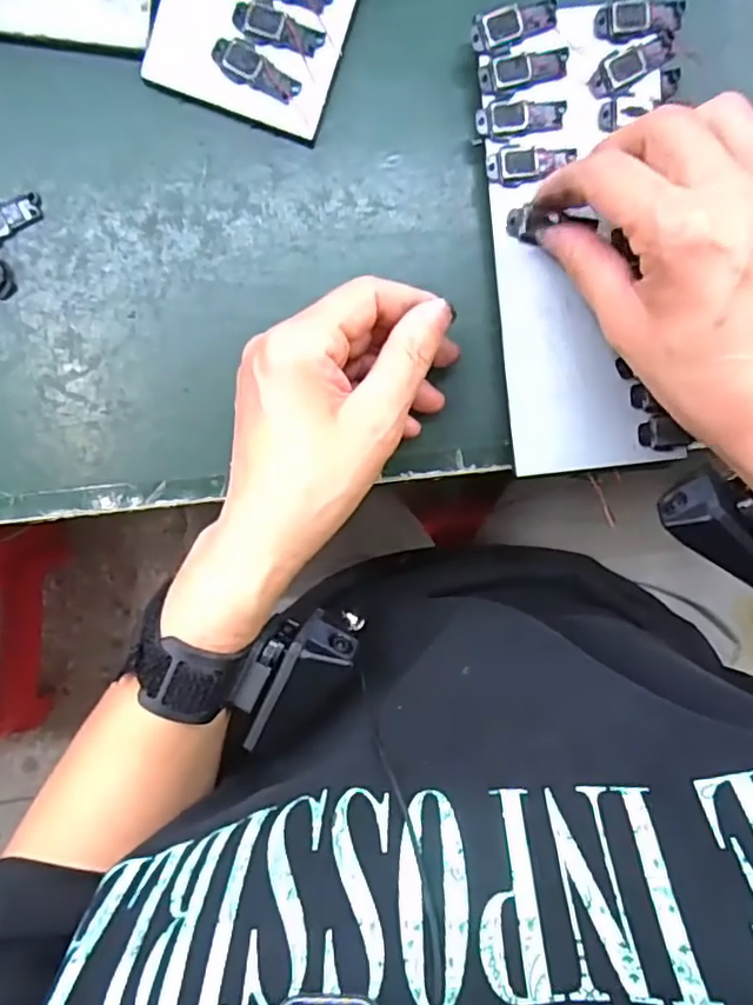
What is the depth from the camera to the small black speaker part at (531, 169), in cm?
29.8
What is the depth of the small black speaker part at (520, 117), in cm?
29.5
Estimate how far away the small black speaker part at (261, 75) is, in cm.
29.9
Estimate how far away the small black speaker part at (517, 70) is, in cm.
29.3
